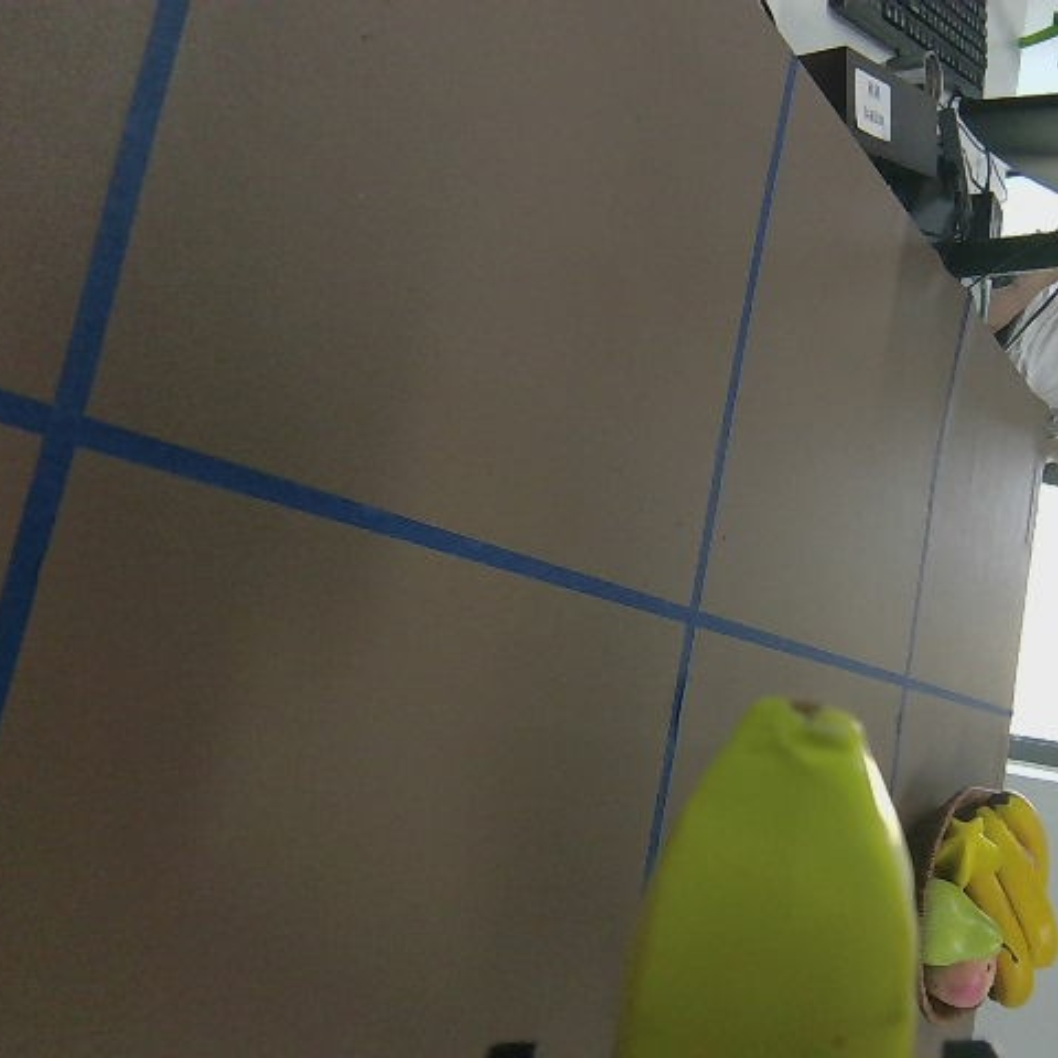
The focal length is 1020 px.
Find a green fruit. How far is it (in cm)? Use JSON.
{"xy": [776, 937], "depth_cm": 11.1}
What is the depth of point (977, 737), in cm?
116.4
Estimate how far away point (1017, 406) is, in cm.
121.2
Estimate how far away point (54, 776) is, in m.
0.33
